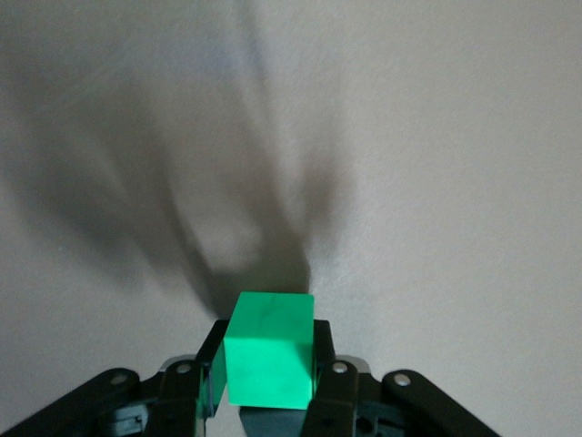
[request] What's the distance from my viewpoint to the green cube at (x=271, y=350)?
[reply] 13.0cm
[request] Find the distance between the spot at (x=19, y=18) and the camera.
[reply] 11.9cm
[request] What's the length of the vector from the spot at (x=305, y=284) to the spot at (x=449, y=45)?
[reply] 11.7cm
[request] More than 17cm between the camera and the spot at (x=207, y=54)? Yes or no?
[reply] no
